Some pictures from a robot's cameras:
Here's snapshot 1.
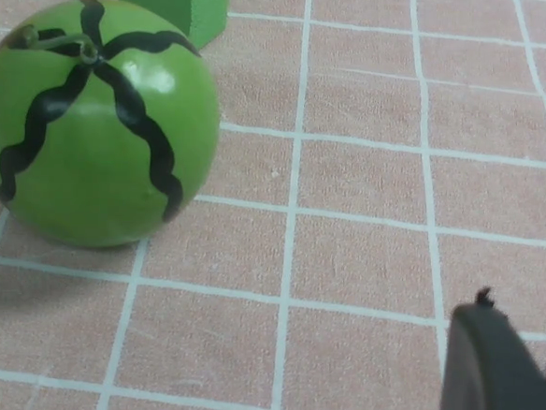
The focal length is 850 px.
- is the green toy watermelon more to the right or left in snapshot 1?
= left
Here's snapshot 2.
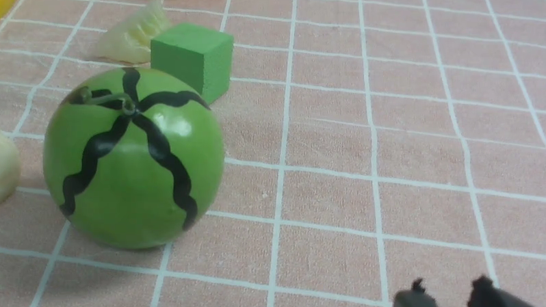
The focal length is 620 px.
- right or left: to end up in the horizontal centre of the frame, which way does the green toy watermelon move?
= right
